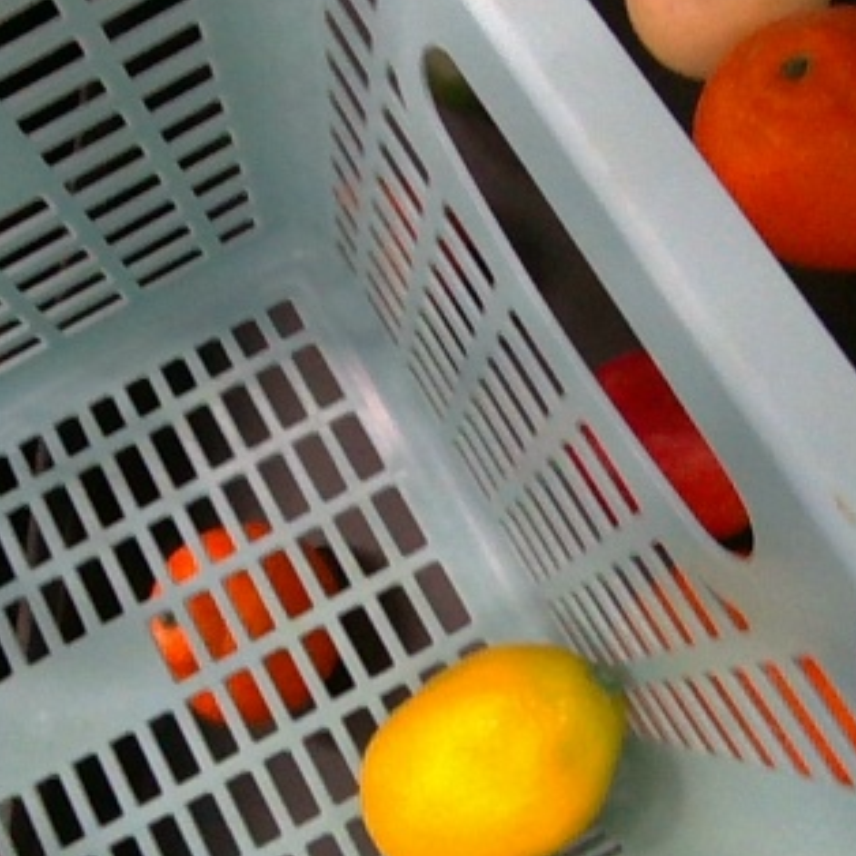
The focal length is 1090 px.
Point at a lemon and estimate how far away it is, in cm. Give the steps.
Position in the image: (494, 761)
Endpoints: (419, 690), (571, 843)
Apparent size = √((571 − 419)² + (843 − 690)²) = 216 px
Real size ≈ 5.6 cm
Depth = focal length × real size / apparent size = 1090 × 5.6 / 216 = 28.3 cm
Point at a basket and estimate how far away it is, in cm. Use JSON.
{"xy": [680, 203], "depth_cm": 15.8}
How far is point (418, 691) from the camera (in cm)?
33.8
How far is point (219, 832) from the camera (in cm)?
35.1
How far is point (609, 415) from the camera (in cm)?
21.2
